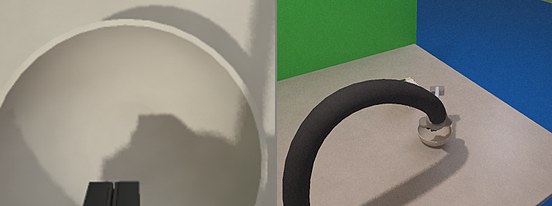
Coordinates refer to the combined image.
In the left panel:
Of the spot at pixel x=13, y=139 and the spot at pixel x=79, y=10, the camera is farther from the spot at pixel x=79, y=10.
The 3D distance between the spot at pixel x=144, y=137 and the bowl at x=126, y=131 comes to 1.2cm.
The bowl at x=126, y=131 appears at a camera distance of 18.8cm.
